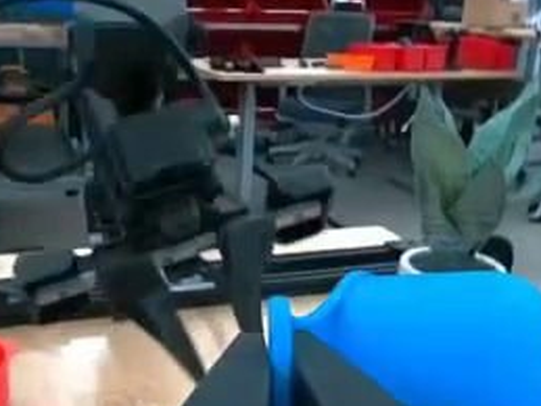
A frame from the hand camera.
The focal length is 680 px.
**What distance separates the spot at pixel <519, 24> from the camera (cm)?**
371.4 centimeters

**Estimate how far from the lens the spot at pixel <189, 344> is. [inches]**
13.5 inches

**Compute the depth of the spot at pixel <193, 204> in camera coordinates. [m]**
0.371 meters

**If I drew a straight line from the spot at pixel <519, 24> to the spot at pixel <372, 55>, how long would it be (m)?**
0.870 meters

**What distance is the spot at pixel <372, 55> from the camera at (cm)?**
340.9 centimeters

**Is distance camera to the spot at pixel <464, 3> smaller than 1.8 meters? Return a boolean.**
false

